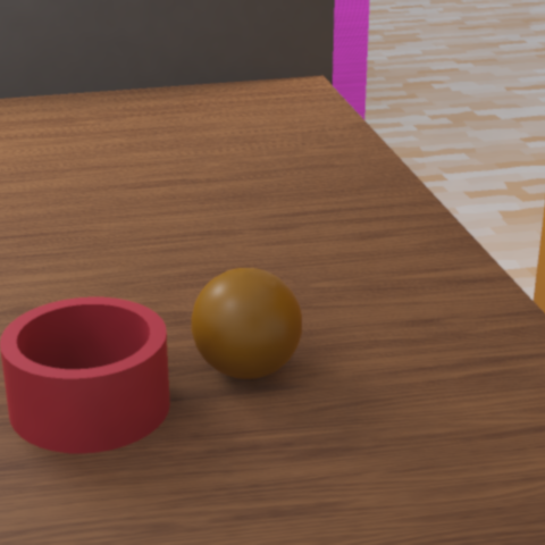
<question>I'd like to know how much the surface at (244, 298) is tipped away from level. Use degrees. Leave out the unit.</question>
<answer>36</answer>
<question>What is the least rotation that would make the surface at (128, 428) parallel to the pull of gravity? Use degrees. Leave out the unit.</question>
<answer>0</answer>
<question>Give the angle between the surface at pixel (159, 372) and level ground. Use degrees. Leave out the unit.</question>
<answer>90</answer>
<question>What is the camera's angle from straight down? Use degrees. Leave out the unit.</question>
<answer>64</answer>
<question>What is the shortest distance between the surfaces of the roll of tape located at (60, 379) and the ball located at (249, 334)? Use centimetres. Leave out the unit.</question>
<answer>2.0</answer>
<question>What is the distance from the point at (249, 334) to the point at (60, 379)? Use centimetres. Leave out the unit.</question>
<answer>11.4</answer>
